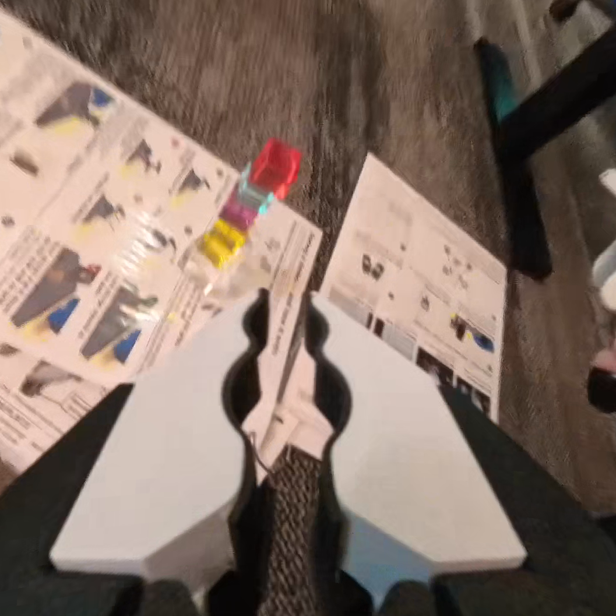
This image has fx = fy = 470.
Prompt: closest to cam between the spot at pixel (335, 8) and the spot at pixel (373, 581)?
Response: The spot at pixel (373, 581)

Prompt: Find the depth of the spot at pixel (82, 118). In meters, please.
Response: 0.441 metres

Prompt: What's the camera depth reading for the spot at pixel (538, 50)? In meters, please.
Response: 1.300 metres

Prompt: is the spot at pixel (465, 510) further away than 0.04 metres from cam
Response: Yes

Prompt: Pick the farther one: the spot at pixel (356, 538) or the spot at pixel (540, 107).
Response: The spot at pixel (540, 107)

